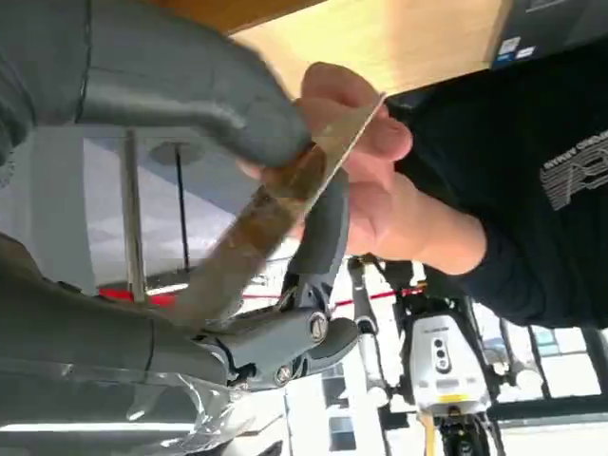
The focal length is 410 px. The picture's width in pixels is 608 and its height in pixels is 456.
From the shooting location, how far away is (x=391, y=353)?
71.19 inches

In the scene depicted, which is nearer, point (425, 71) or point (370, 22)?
point (370, 22)

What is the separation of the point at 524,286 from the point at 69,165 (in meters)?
1.168

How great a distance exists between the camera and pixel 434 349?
1.635m

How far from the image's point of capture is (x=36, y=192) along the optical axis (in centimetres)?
101.8

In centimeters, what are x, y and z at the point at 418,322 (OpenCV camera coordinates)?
(45.7, 38.2, 168.9)

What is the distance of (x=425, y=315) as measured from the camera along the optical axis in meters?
1.701

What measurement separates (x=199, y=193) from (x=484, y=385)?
81.89 inches

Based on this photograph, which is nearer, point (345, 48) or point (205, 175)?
point (345, 48)

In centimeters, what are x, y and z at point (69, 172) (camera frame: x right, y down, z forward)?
(-68.2, -16.2, 114.5)

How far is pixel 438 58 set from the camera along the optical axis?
501mm

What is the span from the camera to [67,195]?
3.676 ft

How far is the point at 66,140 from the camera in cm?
115.5

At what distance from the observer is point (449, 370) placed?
1.597 meters

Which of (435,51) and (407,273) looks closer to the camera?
(435,51)

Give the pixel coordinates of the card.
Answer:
(290, 186)

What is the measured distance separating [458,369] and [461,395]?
95mm

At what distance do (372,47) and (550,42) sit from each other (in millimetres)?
208
